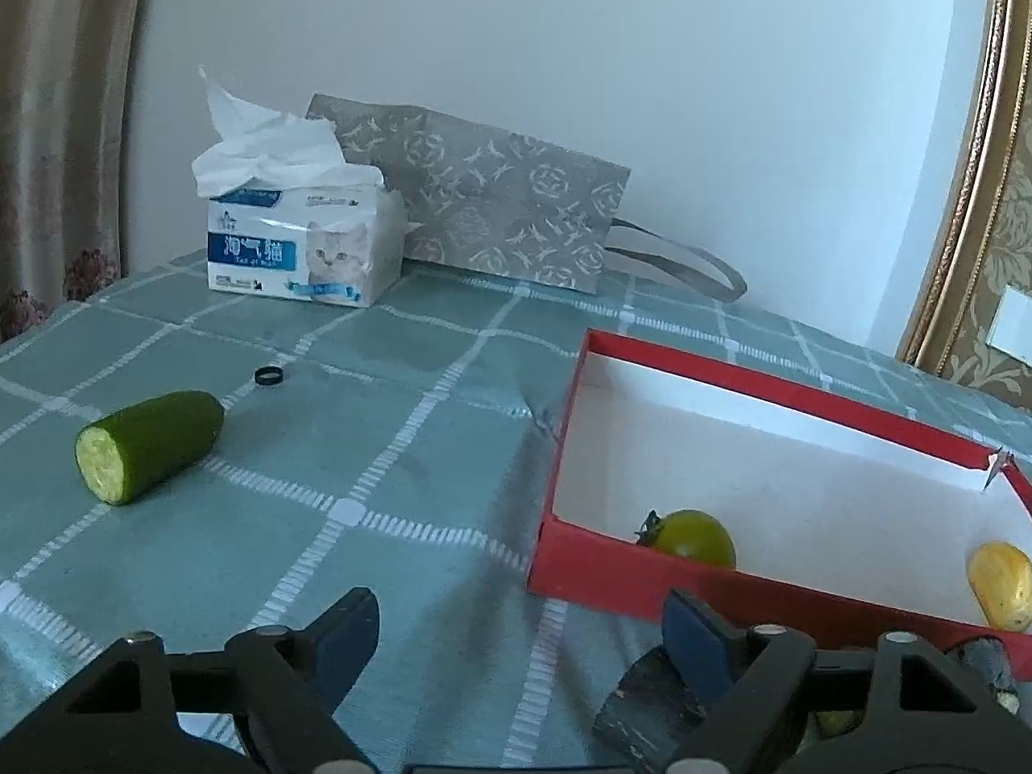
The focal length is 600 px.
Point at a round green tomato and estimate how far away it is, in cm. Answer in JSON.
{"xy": [694, 536], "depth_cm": 20.3}
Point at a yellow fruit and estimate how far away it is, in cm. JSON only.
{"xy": [1004, 587], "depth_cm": 22.9}
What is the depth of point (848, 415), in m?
0.35
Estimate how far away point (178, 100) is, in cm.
76.2
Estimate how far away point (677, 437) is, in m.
0.33
